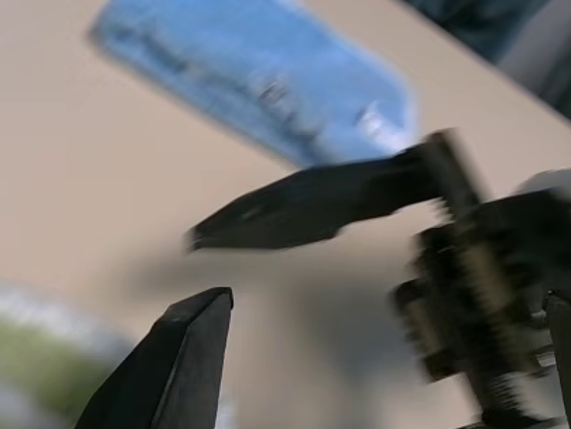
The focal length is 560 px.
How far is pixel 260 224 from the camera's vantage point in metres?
0.164

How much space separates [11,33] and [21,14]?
17 millimetres

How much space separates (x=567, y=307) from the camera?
0.349 ft

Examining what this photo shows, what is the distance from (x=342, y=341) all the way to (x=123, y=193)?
0.115 m

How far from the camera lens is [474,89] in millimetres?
492

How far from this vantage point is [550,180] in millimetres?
177

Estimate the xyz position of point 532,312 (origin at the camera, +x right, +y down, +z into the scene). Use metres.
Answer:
(0.068, 0.027, 0.144)

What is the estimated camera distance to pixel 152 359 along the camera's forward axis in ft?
0.296

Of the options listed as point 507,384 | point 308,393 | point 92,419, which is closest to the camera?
point 92,419

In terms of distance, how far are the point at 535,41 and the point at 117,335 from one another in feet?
6.208

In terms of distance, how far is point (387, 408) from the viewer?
0.227 metres

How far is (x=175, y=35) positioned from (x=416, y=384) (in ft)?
0.706

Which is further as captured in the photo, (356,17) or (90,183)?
(356,17)

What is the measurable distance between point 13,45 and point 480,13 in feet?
2.501

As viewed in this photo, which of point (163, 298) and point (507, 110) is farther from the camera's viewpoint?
point (507, 110)

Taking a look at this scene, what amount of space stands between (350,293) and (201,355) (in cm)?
16.8

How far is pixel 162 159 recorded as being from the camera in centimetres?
27.0

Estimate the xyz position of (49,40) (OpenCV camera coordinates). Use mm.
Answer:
(-116, -86, 292)

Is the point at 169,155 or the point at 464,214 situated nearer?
the point at 464,214

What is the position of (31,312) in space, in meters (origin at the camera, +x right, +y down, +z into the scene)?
(-0.085, 0.034, 0.193)

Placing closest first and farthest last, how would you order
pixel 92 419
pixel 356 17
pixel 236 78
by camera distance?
1. pixel 92 419
2. pixel 236 78
3. pixel 356 17

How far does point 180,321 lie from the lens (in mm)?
101

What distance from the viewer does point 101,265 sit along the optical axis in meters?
0.218
